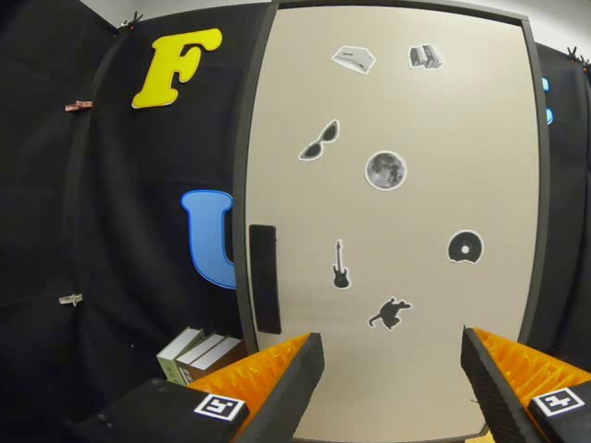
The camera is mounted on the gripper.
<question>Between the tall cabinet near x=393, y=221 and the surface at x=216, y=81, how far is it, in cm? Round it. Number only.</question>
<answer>80</answer>
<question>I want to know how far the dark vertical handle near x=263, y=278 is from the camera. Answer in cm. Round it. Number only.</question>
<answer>36</answer>
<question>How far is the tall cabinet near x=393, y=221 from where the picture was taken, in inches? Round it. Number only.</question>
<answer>13</answer>
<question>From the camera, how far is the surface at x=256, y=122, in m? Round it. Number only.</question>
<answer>0.36</answer>
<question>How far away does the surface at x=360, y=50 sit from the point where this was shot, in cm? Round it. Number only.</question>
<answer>31</answer>
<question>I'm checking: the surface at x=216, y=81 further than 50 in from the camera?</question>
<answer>Nope.</answer>
